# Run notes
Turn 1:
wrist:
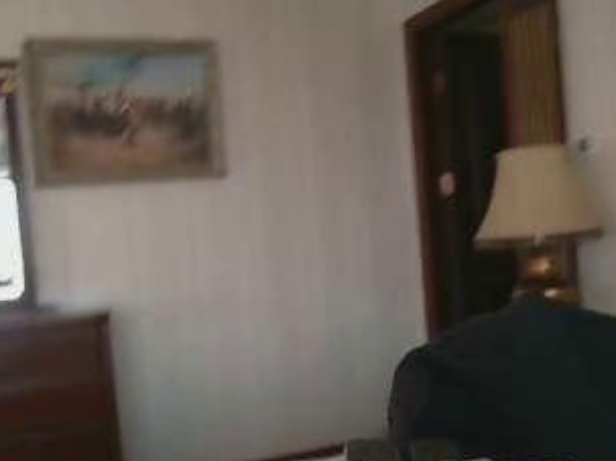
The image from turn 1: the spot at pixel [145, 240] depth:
3.48 metres
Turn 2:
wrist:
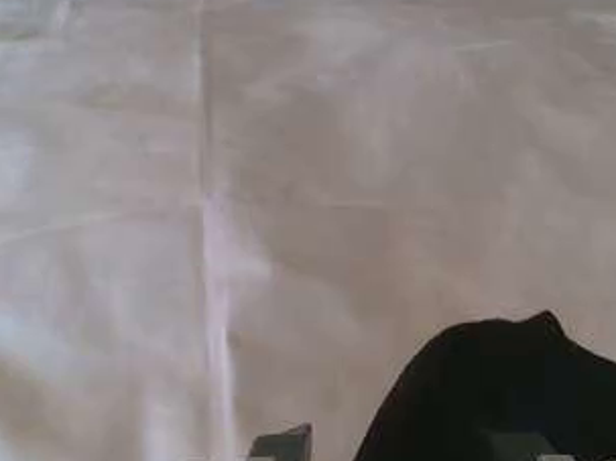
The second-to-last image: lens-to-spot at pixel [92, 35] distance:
3.44 metres
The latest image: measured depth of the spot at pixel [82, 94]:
0.58 metres
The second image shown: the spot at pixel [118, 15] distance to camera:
0.77 metres
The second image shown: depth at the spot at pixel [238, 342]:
0.32 metres
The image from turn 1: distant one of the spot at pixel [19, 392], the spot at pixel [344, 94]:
The spot at pixel [344, 94]
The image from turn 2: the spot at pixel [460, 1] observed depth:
0.83 metres
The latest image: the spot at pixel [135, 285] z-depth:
0.36 metres
